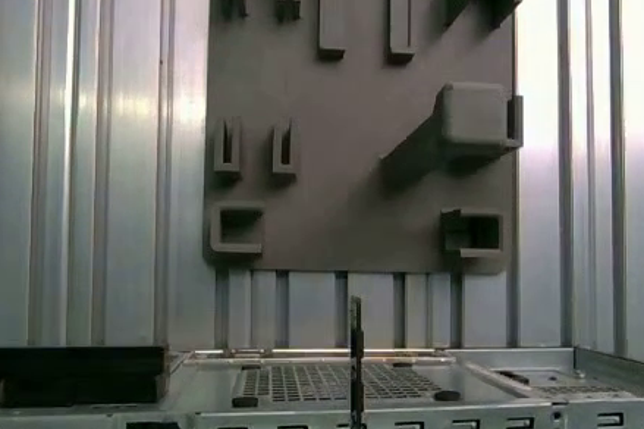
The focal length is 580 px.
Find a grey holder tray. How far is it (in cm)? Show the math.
Location: (364, 112)
Edges: (207, 106), (520, 113)
Apparent size = √((520 − 207)² + (113 − 106)²) = 313 px
Actual size ≈ 20.1 cm
Depth = focal length × actual size ÷ apparent size = 580 × 20.1 ÷ 313 = 37.2 cm
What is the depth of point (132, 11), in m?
0.38
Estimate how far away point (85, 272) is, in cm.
37.2
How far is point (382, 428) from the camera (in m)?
0.22
